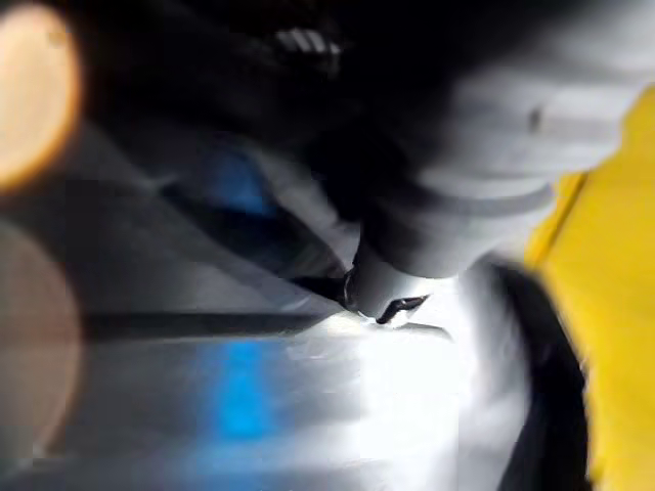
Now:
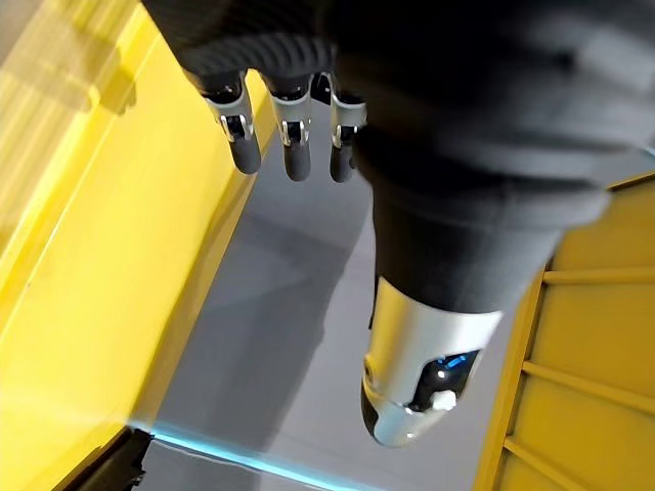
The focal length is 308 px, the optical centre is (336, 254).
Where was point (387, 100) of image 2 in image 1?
on the gripper
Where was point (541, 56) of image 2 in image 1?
on the gripper
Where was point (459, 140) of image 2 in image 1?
on the gripper
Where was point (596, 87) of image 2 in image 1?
moved
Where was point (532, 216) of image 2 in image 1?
moved
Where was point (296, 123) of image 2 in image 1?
moved
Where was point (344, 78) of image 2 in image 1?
on the gripper
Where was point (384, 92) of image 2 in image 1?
on the gripper
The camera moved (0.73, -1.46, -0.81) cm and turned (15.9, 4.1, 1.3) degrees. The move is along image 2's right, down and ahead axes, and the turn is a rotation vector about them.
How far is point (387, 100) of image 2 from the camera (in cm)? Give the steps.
Match in image 1: it moves with the camera, so can't triangulate
Depth: about 5.6 cm
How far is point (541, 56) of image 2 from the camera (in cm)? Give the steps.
Match in image 1: it moves with the camera, so can't triangulate
Depth: about 4.4 cm
